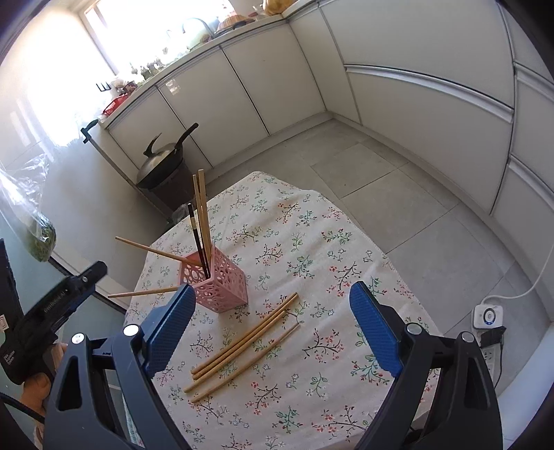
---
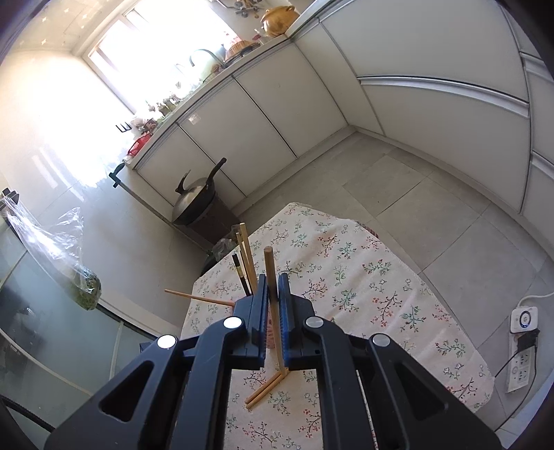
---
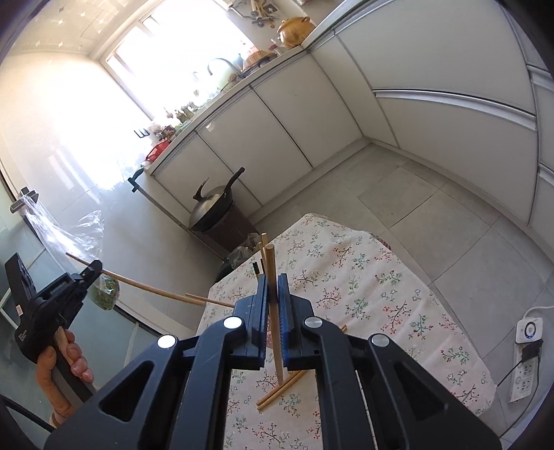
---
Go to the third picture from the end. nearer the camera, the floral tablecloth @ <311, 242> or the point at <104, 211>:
floral tablecloth @ <311, 242>
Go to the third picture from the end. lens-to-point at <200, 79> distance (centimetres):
88.8
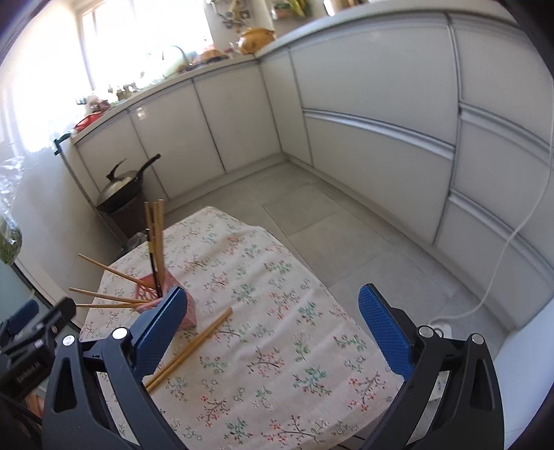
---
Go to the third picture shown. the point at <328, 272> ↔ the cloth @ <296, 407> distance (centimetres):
29.7
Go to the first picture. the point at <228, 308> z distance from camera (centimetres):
35.5
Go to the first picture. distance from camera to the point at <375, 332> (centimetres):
7.9
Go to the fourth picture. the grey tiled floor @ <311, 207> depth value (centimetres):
97.6
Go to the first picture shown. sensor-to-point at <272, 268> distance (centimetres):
38.0
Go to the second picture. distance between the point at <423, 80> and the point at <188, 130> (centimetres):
113.0
